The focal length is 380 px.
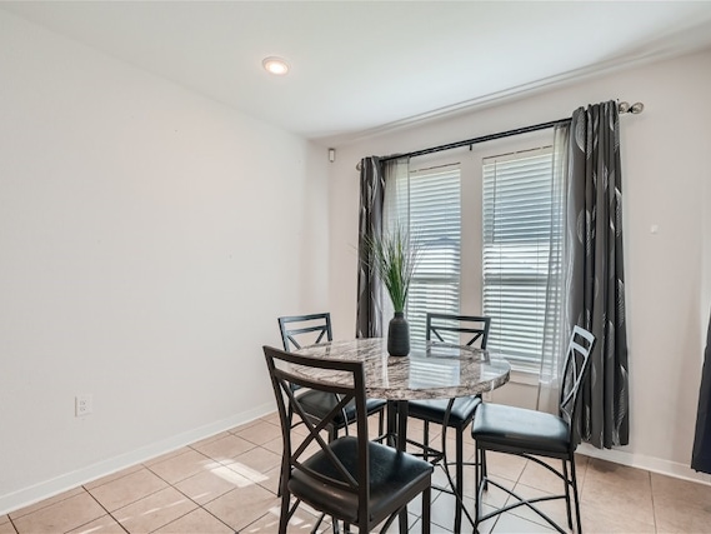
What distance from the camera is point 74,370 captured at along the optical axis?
219cm

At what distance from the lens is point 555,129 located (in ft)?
8.65

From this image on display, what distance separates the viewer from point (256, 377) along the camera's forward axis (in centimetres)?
324

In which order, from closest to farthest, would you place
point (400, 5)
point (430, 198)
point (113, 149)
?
point (400, 5) → point (113, 149) → point (430, 198)

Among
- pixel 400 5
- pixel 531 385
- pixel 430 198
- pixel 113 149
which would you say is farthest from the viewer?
pixel 430 198

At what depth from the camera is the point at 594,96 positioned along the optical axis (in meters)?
2.56

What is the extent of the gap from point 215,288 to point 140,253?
62 cm

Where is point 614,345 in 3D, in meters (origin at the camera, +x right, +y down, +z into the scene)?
(1.60, 0.49, 2.33)

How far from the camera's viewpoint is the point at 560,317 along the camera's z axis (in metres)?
2.57

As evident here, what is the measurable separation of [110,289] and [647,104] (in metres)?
3.57

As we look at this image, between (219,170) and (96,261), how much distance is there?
3.67 ft

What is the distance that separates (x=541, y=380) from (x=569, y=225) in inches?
42.5

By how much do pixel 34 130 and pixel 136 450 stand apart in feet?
6.61

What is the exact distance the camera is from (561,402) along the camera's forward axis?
86.4 inches

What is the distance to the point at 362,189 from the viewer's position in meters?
3.56

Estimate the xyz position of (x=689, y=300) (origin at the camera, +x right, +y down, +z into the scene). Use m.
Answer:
(1.99, 0.20, 2.25)

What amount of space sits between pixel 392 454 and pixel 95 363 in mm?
1912

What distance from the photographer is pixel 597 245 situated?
93.3 inches

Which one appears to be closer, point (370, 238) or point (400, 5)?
point (400, 5)

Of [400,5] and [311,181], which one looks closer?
[400,5]

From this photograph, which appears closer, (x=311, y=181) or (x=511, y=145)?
(x=511, y=145)

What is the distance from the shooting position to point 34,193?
2042 millimetres

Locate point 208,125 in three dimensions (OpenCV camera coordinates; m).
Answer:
(-1.13, -1.09, 2.88)
